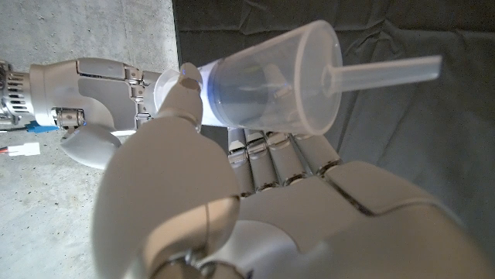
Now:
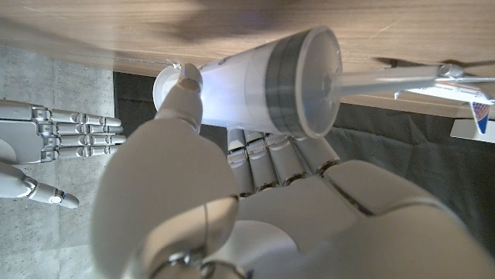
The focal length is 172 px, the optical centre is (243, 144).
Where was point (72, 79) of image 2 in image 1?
[137, 9]
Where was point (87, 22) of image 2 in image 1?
out of view
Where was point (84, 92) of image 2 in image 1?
[149, 25]
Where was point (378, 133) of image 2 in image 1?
out of view
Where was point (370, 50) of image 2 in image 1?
out of view
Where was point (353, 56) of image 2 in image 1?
out of view
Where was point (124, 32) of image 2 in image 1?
out of view
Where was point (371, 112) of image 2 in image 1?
out of view
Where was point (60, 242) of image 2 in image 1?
hidden
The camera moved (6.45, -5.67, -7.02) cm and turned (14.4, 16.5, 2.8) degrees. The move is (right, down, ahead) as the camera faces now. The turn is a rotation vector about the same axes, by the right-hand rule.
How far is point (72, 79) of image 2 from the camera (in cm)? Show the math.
In image 1: (137, 9)
Lens distortion: small, but non-square pixels can throw off triangulation
Depth by eye ~ 71.9 cm
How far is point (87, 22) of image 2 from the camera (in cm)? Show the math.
In image 1: out of view, so can't triangulate
Depth by eye ~ 22.0 cm
